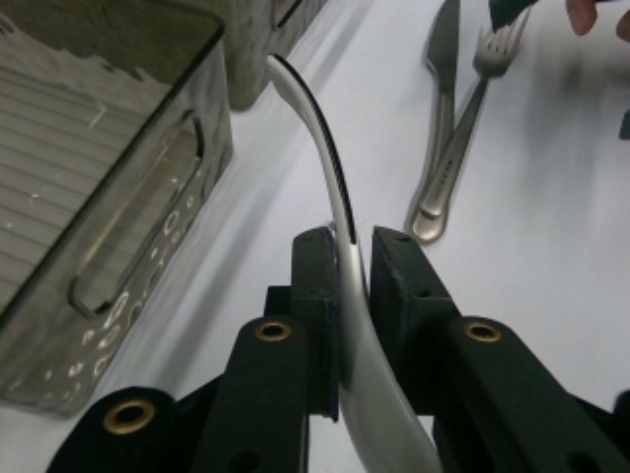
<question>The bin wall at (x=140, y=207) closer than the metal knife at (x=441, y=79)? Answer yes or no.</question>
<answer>Yes</answer>
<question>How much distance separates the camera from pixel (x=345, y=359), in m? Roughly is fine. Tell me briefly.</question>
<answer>Roughly 0.08 metres from the viewpoint.</answer>
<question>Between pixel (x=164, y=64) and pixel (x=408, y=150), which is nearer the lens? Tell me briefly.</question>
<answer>That would be pixel (x=164, y=64).</answer>
